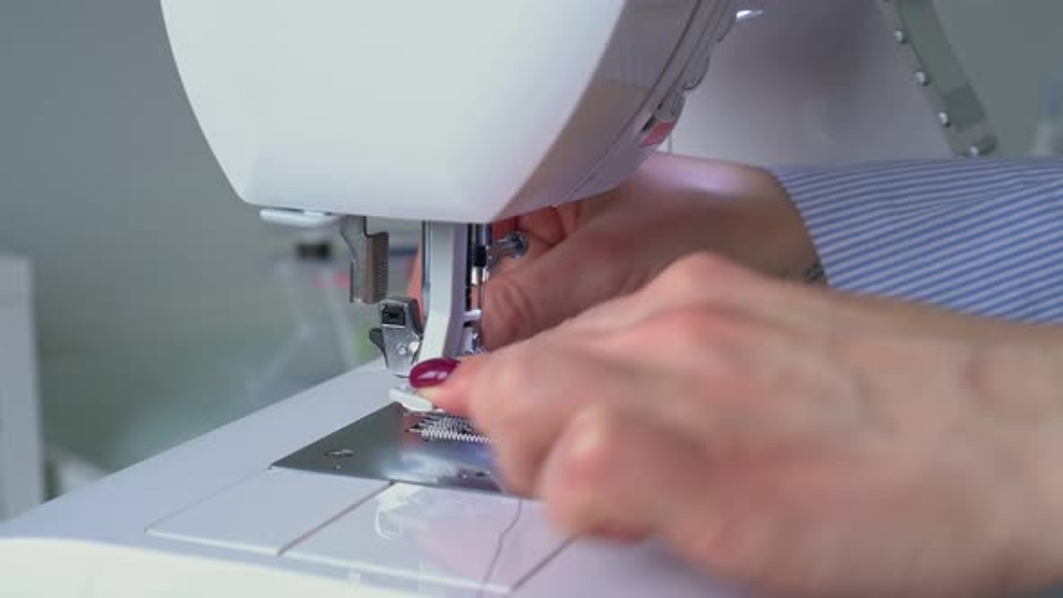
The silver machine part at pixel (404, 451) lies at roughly 50.7cm from the camera.
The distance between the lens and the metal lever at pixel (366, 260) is 50.8cm.
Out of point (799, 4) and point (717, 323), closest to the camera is point (717, 323).
